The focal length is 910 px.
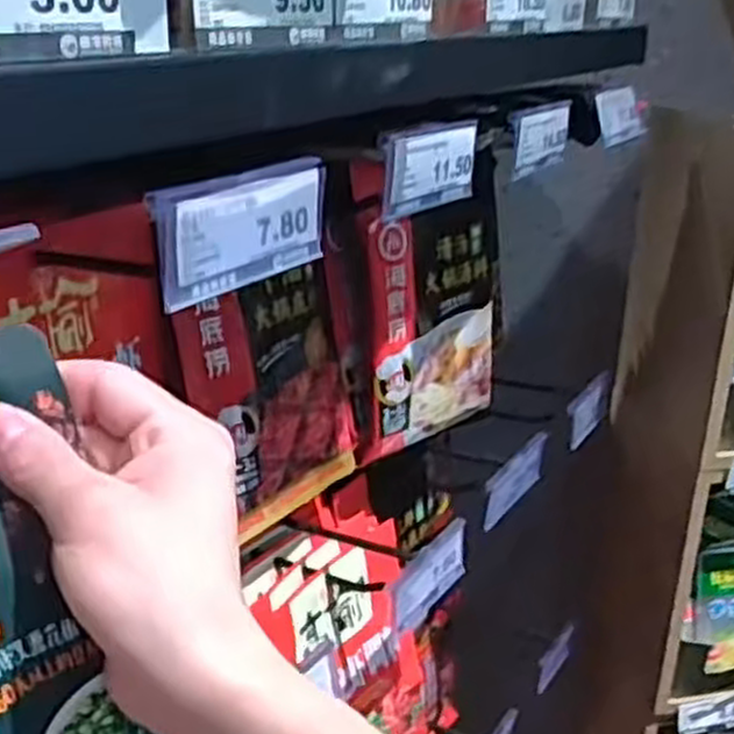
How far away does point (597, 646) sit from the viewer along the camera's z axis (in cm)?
104.7

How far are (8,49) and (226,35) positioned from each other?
10.0cm

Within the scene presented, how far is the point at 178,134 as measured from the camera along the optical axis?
0.349m

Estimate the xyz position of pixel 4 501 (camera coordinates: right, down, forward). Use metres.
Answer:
(-0.117, 0.044, 0.302)

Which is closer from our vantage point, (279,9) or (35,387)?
(35,387)

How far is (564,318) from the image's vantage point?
4.175ft

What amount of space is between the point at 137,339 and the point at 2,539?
0.266m

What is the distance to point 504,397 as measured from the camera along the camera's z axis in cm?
139.3

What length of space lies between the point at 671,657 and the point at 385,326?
48.6cm

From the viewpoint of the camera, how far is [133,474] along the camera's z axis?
0.296m

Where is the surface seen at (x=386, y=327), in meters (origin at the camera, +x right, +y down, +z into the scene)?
(0.016, -0.029, 0.694)

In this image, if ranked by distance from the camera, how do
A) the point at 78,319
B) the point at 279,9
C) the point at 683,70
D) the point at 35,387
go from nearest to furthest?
1. the point at 35,387
2. the point at 279,9
3. the point at 78,319
4. the point at 683,70

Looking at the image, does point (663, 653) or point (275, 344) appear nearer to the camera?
point (275, 344)

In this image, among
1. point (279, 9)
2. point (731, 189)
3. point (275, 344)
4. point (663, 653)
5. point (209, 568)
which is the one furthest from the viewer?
point (663, 653)

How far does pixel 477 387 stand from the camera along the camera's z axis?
0.789m

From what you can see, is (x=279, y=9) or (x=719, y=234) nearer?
(x=279, y=9)

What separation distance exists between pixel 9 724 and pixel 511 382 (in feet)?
3.754

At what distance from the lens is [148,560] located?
270mm

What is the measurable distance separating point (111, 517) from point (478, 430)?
0.954 meters

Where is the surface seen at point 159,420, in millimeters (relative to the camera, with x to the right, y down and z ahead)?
(-67, 18, 304)

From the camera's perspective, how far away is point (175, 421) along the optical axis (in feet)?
1.002

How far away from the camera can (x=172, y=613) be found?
26.6 cm

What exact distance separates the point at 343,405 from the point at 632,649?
1.627 ft
